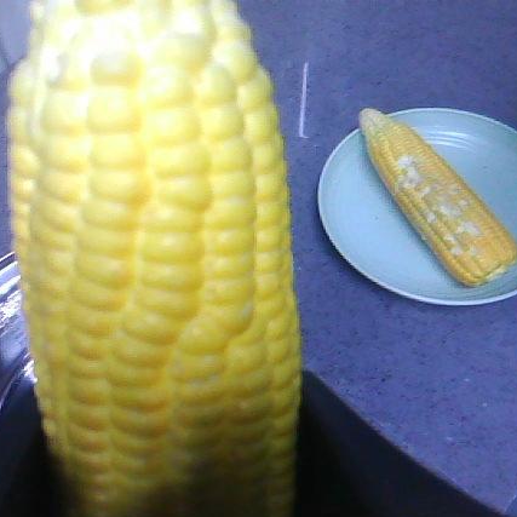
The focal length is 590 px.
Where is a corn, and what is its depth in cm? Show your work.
Pixel: (449, 217)
Edge pixels: (361, 111), (498, 275)
Size in pixels = √((498 - 361)² + (275 - 111)²) = 214 px
Real size ≈ 17.9 cm
Depth = focal length × real size / size in pixels = 590 × 17.9 / 214 = 49.4 cm
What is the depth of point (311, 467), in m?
0.10
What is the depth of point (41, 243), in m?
0.09
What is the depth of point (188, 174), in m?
0.08
